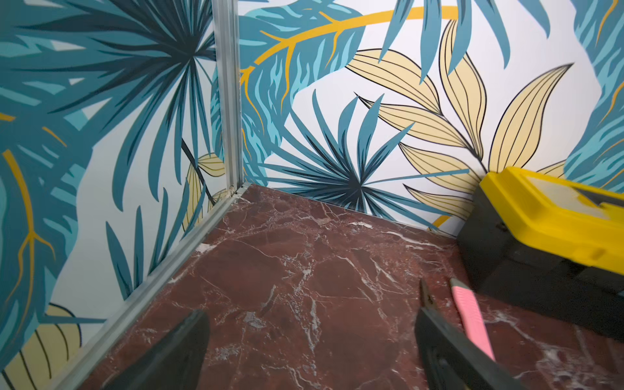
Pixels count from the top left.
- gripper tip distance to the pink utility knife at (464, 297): 387mm.
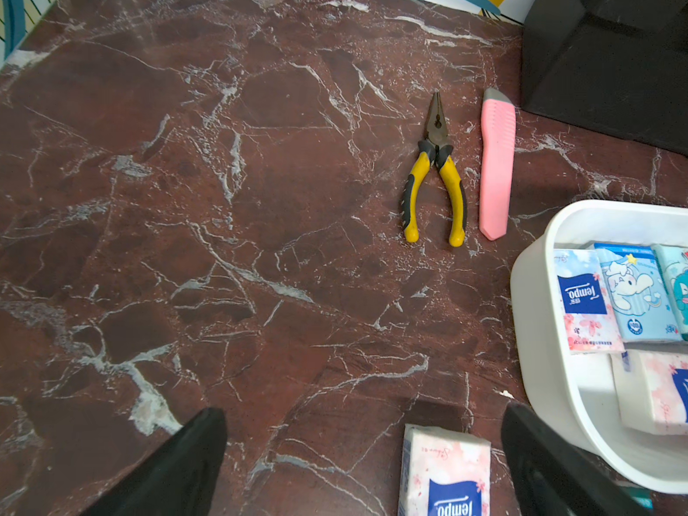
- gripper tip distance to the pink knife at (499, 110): 306mm.
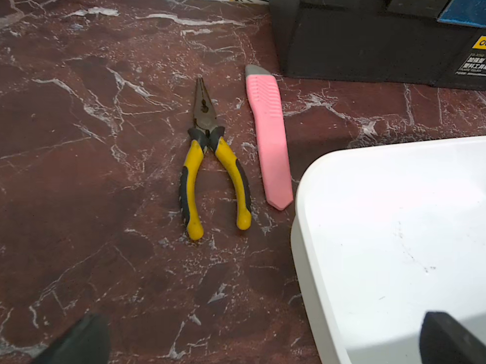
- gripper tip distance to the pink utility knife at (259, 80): 280mm.
